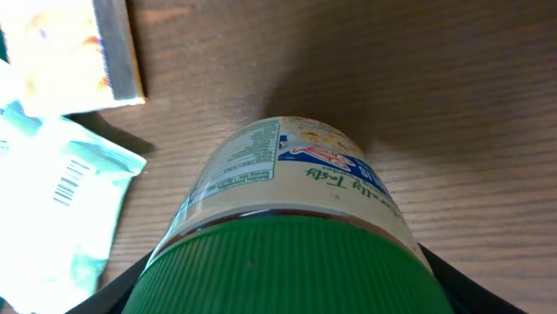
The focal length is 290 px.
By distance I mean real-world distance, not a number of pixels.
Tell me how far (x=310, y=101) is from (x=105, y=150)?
4.44 inches

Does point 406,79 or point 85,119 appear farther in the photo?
point 85,119

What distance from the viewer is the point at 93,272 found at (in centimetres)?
17.5

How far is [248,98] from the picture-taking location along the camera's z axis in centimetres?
14.5

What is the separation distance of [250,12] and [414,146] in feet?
0.327

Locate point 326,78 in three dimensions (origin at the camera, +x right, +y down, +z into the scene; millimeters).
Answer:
(23, -37, 136)

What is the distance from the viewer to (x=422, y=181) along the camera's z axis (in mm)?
135

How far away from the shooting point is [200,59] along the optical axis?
0.146 meters

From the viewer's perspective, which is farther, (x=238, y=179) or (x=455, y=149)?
(x=455, y=149)

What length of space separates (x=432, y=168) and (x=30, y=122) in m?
0.209

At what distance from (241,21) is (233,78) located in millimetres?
27

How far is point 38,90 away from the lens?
13.4 cm

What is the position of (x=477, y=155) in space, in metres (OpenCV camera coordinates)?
(0.089, -0.001, 0.128)

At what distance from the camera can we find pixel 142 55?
0.152 meters

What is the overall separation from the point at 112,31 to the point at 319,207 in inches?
5.16

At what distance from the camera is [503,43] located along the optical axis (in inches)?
4.65

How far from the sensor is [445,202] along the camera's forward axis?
13.5cm

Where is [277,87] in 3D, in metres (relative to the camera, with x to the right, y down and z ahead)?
(0.000, -0.034, 0.141)

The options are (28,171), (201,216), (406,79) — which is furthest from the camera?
(28,171)

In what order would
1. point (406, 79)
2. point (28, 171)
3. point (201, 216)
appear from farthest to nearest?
1. point (28, 171)
2. point (406, 79)
3. point (201, 216)

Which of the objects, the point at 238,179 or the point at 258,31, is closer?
the point at 238,179

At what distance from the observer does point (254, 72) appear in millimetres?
142

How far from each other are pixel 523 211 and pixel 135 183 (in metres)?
0.198
